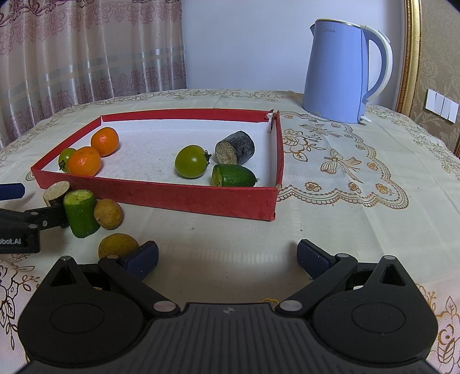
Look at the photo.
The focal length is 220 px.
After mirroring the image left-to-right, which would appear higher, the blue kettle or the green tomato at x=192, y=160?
the blue kettle

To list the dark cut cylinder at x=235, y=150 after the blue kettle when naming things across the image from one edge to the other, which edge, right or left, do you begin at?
right

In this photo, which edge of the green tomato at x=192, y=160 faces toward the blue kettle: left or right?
right

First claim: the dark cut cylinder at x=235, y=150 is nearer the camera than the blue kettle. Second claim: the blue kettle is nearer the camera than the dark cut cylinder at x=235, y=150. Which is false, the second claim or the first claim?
the second claim

